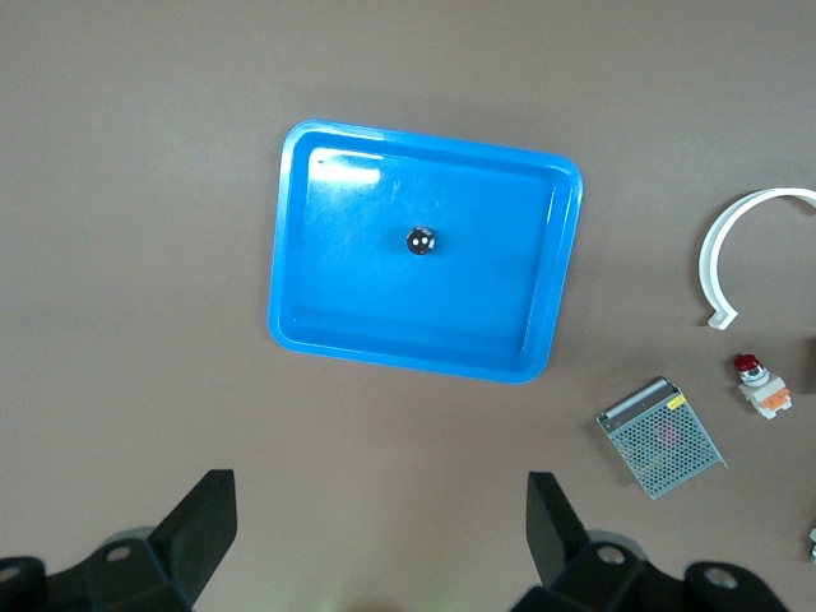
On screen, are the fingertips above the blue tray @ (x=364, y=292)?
no
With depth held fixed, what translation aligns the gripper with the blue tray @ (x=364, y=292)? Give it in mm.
left: 49 mm; up: 47 mm
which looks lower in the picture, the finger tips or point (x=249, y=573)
point (x=249, y=573)
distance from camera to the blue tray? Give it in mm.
600 mm
